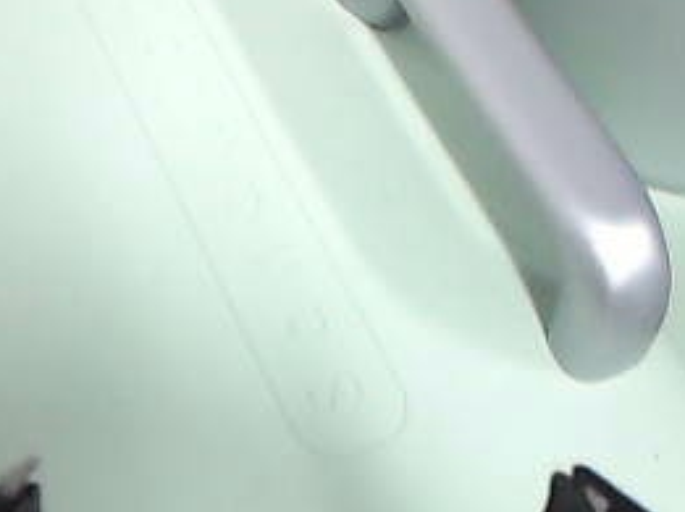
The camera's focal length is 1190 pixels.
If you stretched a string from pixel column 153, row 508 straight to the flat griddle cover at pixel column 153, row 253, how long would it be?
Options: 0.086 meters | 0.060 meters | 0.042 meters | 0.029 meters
0.060 meters
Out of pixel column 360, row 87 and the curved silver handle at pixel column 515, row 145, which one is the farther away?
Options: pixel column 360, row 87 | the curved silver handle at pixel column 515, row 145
pixel column 360, row 87
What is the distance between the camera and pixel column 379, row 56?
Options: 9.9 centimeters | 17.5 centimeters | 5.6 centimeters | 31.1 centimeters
31.1 centimeters
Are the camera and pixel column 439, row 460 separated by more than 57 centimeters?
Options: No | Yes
No
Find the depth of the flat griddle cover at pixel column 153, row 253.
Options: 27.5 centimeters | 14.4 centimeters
27.5 centimeters
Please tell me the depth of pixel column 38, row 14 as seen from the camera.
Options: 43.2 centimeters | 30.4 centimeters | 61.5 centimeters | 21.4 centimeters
30.4 centimeters
